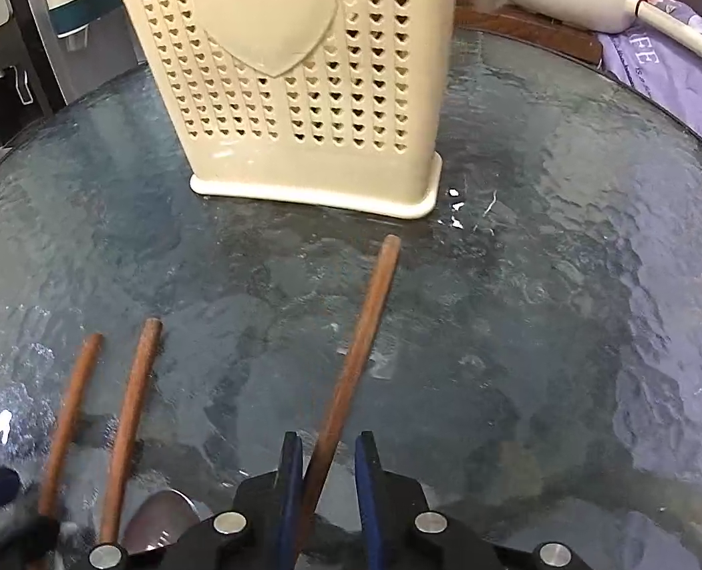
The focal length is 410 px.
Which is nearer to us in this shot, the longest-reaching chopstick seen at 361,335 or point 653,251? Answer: longest-reaching chopstick seen at 361,335
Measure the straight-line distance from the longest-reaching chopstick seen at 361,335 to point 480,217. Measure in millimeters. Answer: 93
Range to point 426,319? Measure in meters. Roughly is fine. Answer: 0.16
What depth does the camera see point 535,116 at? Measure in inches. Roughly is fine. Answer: 11
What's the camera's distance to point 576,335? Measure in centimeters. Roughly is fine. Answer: 15
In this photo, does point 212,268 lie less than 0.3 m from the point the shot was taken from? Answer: yes
